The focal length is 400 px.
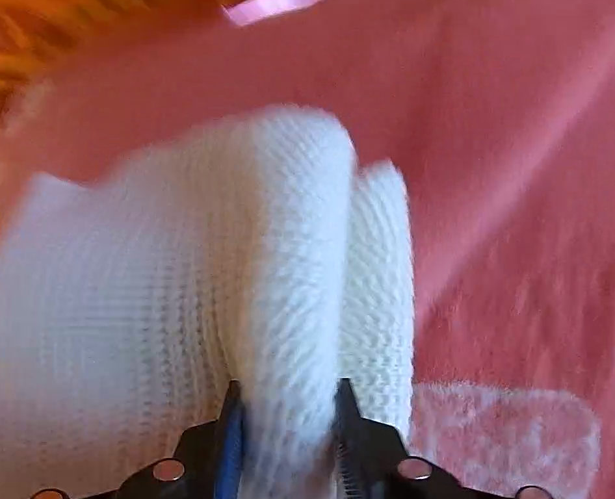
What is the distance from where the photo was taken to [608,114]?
6.81 inches

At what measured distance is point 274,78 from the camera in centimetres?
27.5

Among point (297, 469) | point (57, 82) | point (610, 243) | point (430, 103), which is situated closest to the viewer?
point (297, 469)

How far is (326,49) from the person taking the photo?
0.268 m

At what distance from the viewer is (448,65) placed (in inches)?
8.67

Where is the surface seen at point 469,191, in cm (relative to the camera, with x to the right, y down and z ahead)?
(7.9, -3.0, 18.5)

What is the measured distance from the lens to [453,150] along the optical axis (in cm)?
19.6

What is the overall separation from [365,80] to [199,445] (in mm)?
227

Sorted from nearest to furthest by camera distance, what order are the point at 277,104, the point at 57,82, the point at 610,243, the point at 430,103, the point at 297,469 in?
the point at 297,469, the point at 610,243, the point at 430,103, the point at 277,104, the point at 57,82

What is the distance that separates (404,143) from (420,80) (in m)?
0.051

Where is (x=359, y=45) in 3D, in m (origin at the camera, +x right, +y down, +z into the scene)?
(0.037, -0.146, 0.257)

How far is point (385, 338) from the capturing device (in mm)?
138

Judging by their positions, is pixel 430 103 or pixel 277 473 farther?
pixel 430 103

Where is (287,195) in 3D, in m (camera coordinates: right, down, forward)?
(-0.007, -0.020, 0.148)

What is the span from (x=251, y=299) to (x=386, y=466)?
7.0cm

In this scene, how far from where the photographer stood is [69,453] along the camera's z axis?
150 mm

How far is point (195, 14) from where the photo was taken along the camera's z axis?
36.2 centimetres

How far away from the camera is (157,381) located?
0.151 metres

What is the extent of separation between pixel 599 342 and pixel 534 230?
0.196 feet

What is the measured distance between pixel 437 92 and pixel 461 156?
49 millimetres

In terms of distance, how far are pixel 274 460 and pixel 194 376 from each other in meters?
0.052

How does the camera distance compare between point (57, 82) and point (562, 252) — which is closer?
point (562, 252)

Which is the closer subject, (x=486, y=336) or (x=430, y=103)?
(x=486, y=336)
